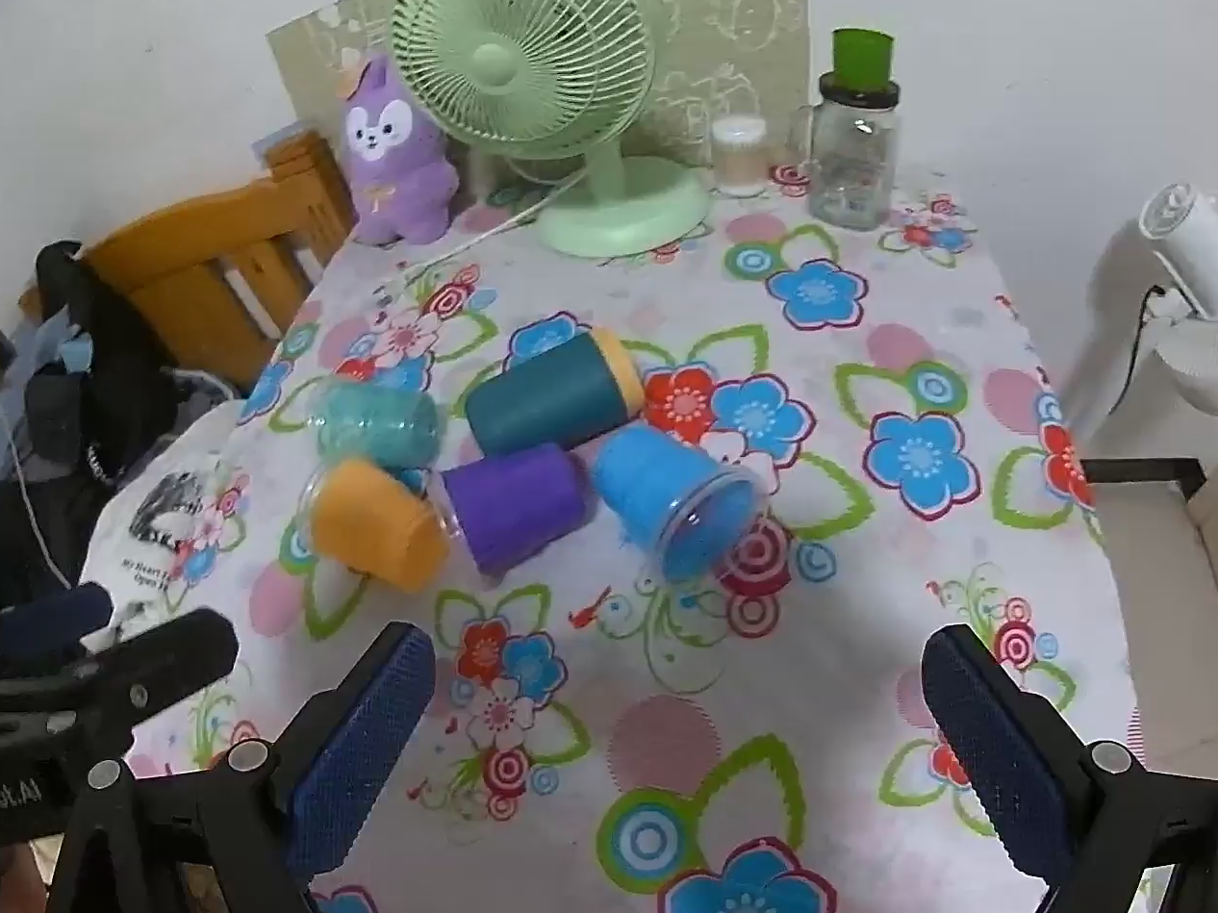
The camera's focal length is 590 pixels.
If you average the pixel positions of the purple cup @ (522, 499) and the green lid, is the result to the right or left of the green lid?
left
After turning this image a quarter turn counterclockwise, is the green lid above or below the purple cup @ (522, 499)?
above
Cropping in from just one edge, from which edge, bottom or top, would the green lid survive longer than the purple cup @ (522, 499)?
bottom
